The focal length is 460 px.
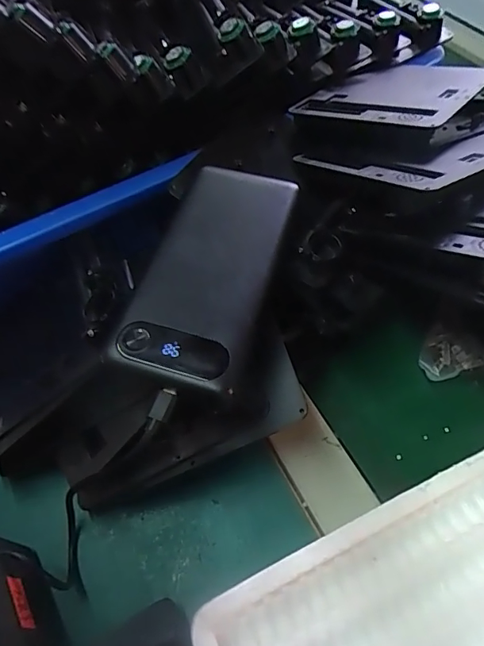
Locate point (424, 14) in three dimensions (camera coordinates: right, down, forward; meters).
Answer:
(0.166, -0.279, 0.417)

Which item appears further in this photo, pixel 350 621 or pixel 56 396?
pixel 56 396

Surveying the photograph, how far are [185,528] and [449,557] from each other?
0.488 feet

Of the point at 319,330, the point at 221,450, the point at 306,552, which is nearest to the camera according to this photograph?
the point at 306,552

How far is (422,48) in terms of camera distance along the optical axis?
41.4cm

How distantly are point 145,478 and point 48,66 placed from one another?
0.818ft

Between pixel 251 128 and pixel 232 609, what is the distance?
324 mm

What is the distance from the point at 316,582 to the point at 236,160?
0.887 ft

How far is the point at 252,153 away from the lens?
0.344 meters

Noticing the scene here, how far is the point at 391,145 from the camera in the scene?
305 millimetres

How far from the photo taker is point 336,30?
372mm

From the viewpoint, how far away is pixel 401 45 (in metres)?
0.404

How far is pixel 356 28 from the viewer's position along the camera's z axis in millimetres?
371

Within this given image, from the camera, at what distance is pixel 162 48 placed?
0.351 meters

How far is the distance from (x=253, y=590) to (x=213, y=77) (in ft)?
1.073

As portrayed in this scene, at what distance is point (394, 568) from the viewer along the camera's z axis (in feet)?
0.798

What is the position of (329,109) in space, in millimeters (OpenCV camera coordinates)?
(62, -150, 323)

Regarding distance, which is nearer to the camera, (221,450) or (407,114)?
(221,450)

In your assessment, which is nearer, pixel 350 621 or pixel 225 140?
pixel 350 621

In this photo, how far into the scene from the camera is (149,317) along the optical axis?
0.240 meters

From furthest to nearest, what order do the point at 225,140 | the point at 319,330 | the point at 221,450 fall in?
the point at 225,140
the point at 319,330
the point at 221,450

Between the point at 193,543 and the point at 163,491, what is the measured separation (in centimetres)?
3.7

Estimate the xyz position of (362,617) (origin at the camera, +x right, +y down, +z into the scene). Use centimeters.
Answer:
(6.1, 14.8, 23.2)
